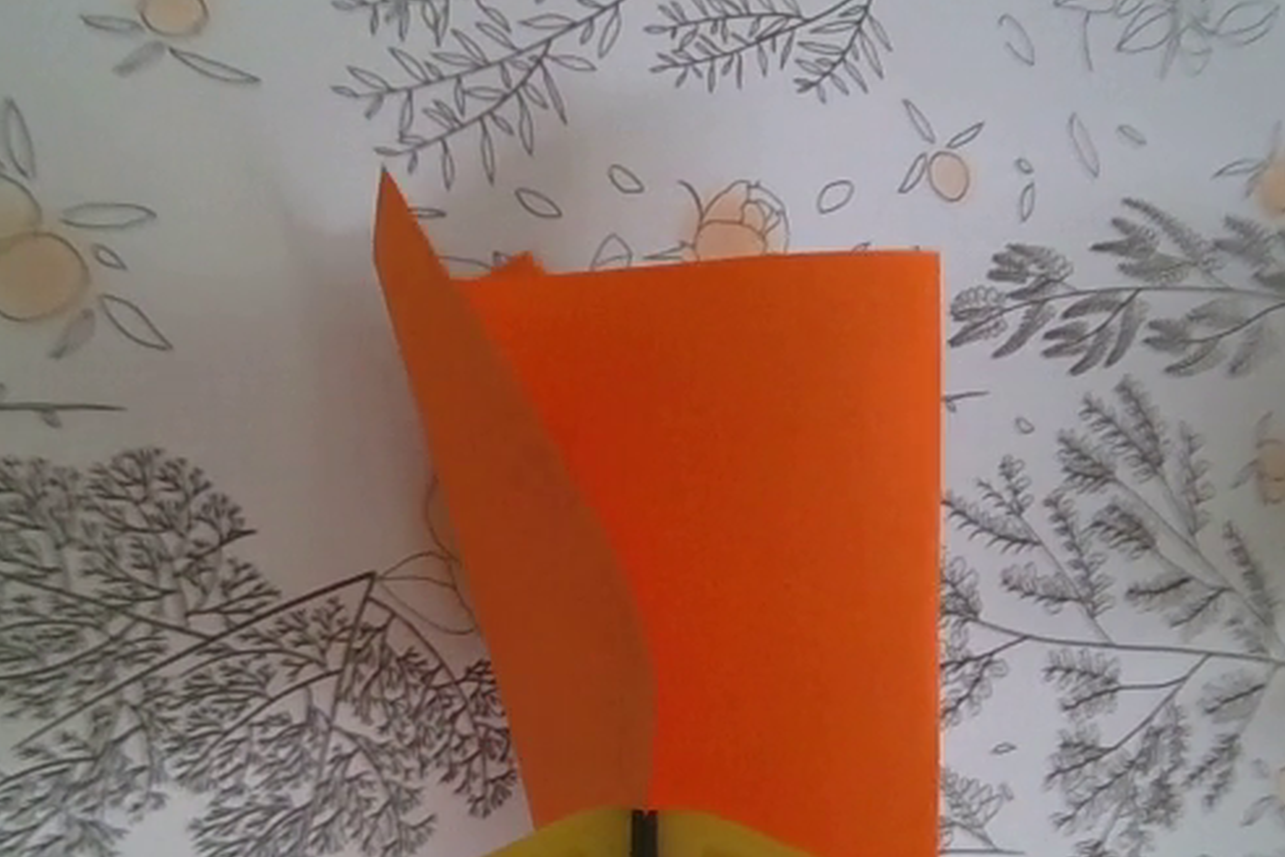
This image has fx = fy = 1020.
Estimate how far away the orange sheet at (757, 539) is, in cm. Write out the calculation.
True size ≈ 6.2 cm
Edges: (458, 537), (938, 541)
Size in pixels = √((938 - 458)² + (541 - 537)²) = 480 px
Distance = focal length × true size / size in pixels = 1020 × 6.2 / 480 = 13.2 cm
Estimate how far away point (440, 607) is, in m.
0.151
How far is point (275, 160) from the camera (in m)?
0.145
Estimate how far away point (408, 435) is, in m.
0.151
